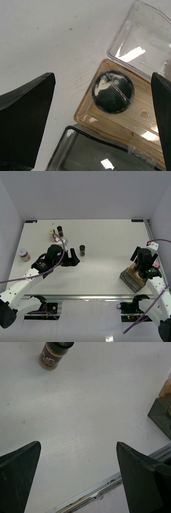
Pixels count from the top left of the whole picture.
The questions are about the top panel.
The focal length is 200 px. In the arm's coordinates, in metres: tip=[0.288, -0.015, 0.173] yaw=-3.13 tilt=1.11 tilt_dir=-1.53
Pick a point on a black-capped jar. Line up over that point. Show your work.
Black-capped jar: pixel (114, 92)
Where the gripper would land: (106, 83)
Error right in the image: about 0.007 m
Error up in the image: about -0.008 m
Image right, in the arm's axes = (cos(yaw), sin(yaw)) = (cos(-3.13), sin(-3.13)) = (-1.000, -0.012)
Image up, in the arm's axes = (-sin(yaw), cos(yaw)) = (0.012, -1.000)
Move = error right * image right + error up * image up = 0.007 * (-1.000, -0.012) + (-0.008) * (0.012, -1.000) = (-0.007, 0.008) m
New position = tip + move = (0.288, -0.015) + (-0.007, 0.008) = (0.281, -0.007) m
Length of the move = sqrt((-0.007)^2 + 0.008^2) = 0.011 m
Lined up already (within 0.02 m)? 0.011 < 0.02, so yes
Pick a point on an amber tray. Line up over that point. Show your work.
Amber tray: pixel (152, 128)
Where the gripper would land: (106, 83)
Error right in the image: about 0.056 m
Error up in the image: about -0.054 m
Image right, in the arm's axes = (cos(yaw), sin(yaw)) = (cos(-3.13), sin(-3.13)) = (-1.000, -0.012)
Image up, in the arm's axes = (-sin(yaw), cos(yaw)) = (0.012, -1.000)
Move = error right * image right + error up * image up = 0.056 * (-1.000, -0.012) + (-0.054) * (0.012, -1.000) = (-0.057, 0.053) m
New position = tip + move = (0.288, -0.015) + (-0.057, 0.053) = (0.231, 0.038) m
Length of the move = sqrt((-0.057)^2 + 0.053^2) = 0.078 m
Lined up already (within 0.02 m)? 0.078 >= 0.02, so no
